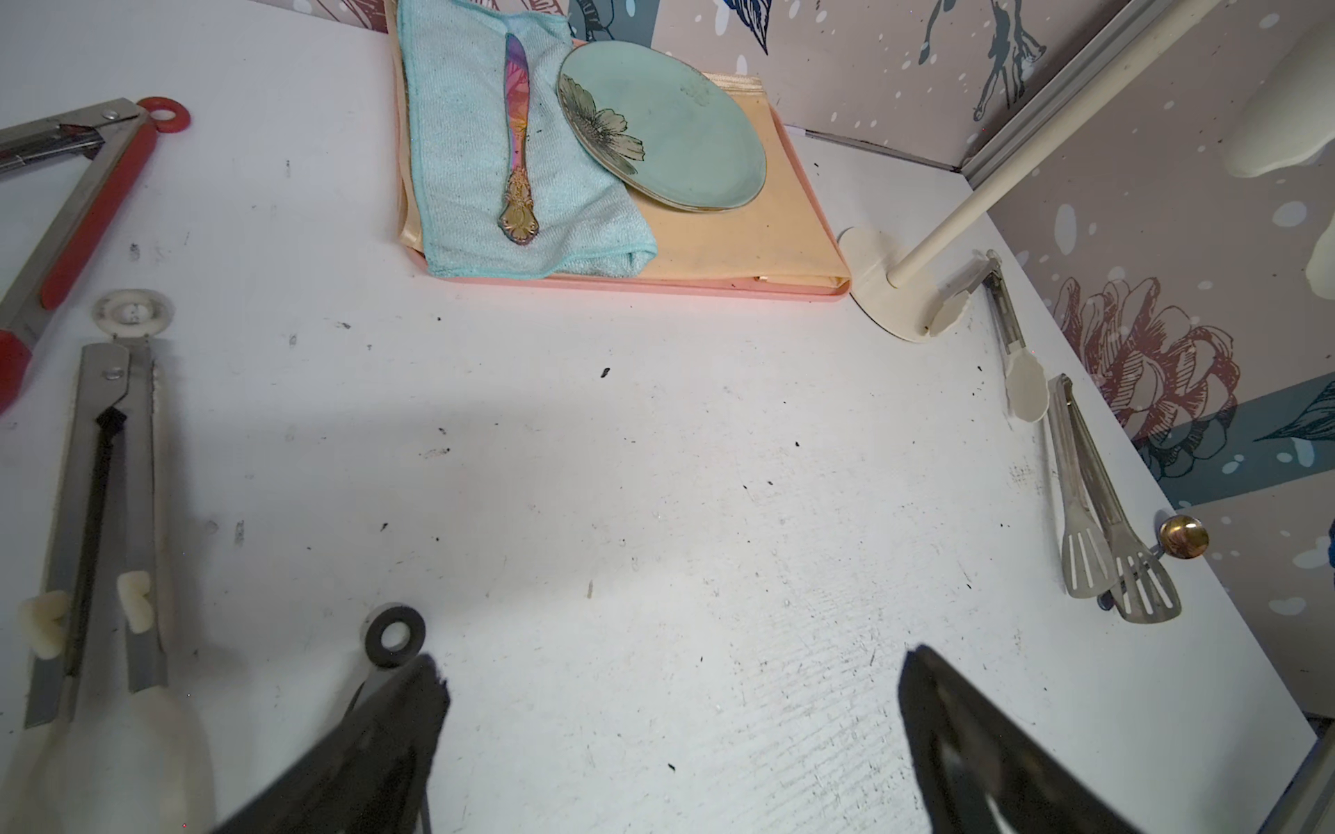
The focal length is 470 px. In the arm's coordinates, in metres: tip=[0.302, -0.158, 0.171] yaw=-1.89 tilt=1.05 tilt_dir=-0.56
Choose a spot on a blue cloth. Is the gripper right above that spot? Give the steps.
Blue cloth: pixel (595, 238)
Spot straight below the gripper: (531, 690)
Error right in the picture ≈ -0.001 m
Error up in the picture ≈ 0.241 m
Picture right, in the arm's axes = (cos(yaw), sin(yaw)) = (cos(-1.89), sin(-1.89)) = (-0.314, -0.949)
Picture up, in the arm's axes = (-sin(yaw), cos(yaw)) = (0.949, -0.314)
Move = error right * picture right + error up * picture up = -0.001 * (-0.314, -0.949) + 0.241 * (0.949, -0.314) = (0.229, -0.075) m
Goal = tip + move = (0.302, -0.158) + (0.229, -0.075) = (0.531, -0.233) m
Distance to move = sqrt(0.229^2 + (-0.075)^2) = 0.241 m
Lined up (within 0.02 m)? 0.241 >= 0.02, so no
